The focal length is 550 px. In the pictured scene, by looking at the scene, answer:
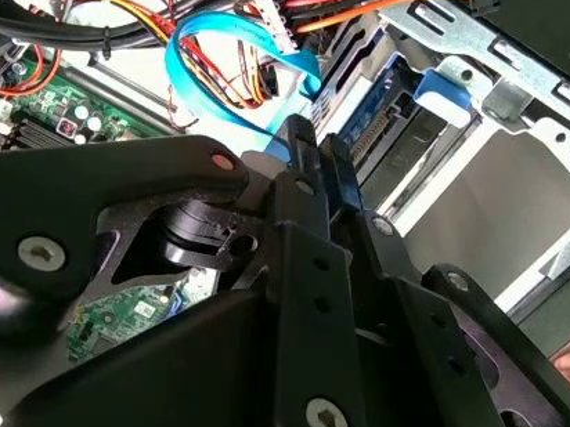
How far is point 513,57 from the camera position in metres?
0.14

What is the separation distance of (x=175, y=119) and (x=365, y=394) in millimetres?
266

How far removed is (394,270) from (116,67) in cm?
25.1

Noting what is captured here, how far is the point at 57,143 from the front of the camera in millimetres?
322

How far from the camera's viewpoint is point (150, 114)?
32.5 centimetres

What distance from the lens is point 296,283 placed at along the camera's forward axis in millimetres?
88

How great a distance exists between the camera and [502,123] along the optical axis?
16.9cm

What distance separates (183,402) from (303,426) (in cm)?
1.6

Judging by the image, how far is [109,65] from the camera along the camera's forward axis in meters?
0.31

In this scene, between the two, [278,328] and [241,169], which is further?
[241,169]

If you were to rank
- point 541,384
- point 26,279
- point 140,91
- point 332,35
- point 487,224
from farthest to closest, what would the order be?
point 140,91, point 332,35, point 487,224, point 541,384, point 26,279

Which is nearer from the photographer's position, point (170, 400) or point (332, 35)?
point (170, 400)

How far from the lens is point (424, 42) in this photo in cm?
14.3

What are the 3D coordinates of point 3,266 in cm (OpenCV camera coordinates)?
(-3.5, 0.6, 6.6)

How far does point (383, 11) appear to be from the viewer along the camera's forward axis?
0.14 metres

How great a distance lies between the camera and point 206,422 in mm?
68

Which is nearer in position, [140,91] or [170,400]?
[170,400]

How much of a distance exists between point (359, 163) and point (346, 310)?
98 mm

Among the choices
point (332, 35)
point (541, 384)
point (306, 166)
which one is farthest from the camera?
point (332, 35)

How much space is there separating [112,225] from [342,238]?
2.39 inches

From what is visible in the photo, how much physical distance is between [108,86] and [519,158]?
0.23 meters

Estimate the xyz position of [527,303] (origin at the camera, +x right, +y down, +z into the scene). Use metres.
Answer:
(0.080, 0.029, 0.184)

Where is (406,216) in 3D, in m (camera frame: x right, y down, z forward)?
(0.041, 0.001, 0.188)
